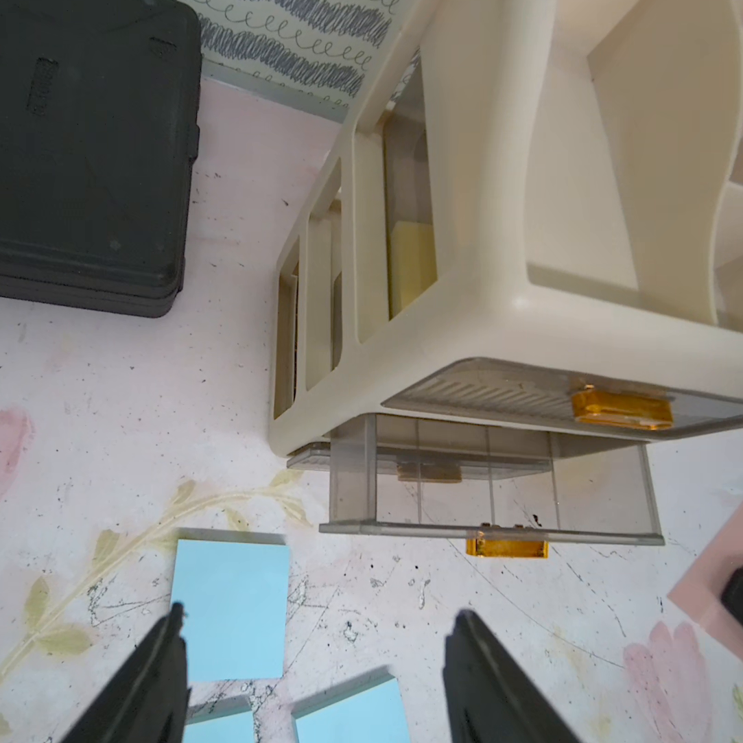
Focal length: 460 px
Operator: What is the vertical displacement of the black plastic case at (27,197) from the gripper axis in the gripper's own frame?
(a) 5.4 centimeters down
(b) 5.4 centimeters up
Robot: (b) 5.4 centimeters up
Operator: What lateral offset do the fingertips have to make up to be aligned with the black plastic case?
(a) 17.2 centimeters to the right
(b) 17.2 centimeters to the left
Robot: (b) 17.2 centimeters to the left
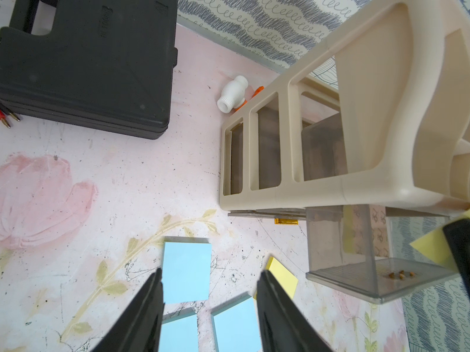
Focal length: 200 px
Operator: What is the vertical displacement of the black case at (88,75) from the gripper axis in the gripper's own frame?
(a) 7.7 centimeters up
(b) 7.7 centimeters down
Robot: (a) 7.7 centimeters up
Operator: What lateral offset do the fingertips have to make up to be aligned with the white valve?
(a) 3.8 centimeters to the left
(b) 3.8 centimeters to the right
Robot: (b) 3.8 centimeters to the right
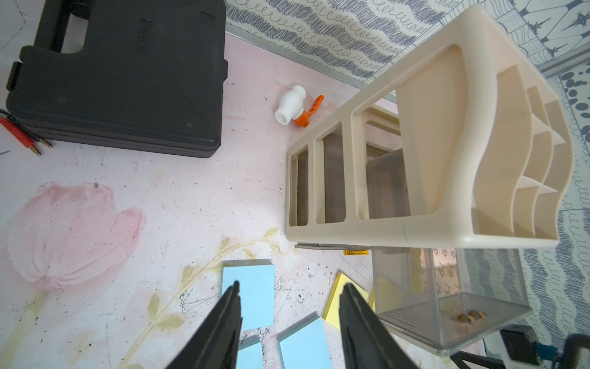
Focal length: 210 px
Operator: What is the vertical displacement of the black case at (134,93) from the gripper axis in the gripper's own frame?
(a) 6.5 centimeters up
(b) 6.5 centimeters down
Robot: (a) 6.5 centimeters up
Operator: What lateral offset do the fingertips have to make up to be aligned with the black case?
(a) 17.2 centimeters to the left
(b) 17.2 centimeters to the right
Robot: (a) 17.2 centimeters to the left
